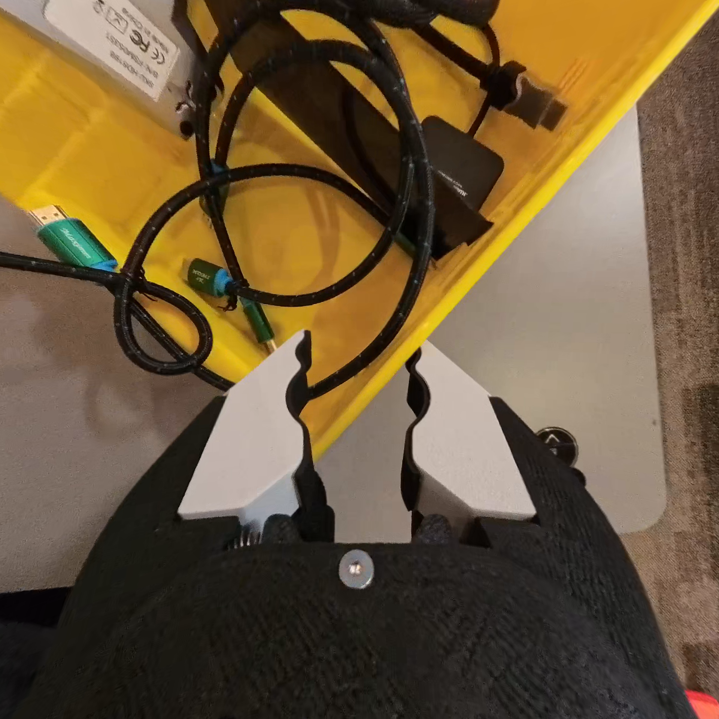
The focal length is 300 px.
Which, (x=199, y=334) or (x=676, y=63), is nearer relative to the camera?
(x=199, y=334)

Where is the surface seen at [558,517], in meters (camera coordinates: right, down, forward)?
(0.040, 0.032, 0.061)

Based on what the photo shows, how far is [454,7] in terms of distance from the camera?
0.111 meters

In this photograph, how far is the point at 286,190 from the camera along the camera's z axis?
207 millimetres

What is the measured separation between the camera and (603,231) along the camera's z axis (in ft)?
0.681

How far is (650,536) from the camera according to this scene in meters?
0.928

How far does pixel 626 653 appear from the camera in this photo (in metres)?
0.044

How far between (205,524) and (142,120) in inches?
9.01

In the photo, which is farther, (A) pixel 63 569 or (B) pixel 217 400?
(A) pixel 63 569

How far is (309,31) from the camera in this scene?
7.50 inches

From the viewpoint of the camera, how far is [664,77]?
0.883m

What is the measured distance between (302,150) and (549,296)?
0.198 m

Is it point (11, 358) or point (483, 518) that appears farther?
point (11, 358)

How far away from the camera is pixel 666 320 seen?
906 mm

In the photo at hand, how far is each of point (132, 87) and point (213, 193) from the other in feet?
0.174

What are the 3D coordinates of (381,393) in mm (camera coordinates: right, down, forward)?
(16, 24, 214)

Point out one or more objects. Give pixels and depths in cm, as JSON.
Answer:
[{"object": "yellow bin", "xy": [517, 217], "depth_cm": 10.9}, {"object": "white label", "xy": [116, 46], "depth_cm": 13.1}, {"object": "carpet floor", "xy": [692, 233], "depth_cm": 89.7}, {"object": "small black box", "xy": [459, 171], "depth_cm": 18.5}, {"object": "green plug", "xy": [206, 276], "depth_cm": 19.1}, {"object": "grey table", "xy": [544, 349], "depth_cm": 21.1}]

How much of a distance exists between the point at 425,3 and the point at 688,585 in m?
1.530
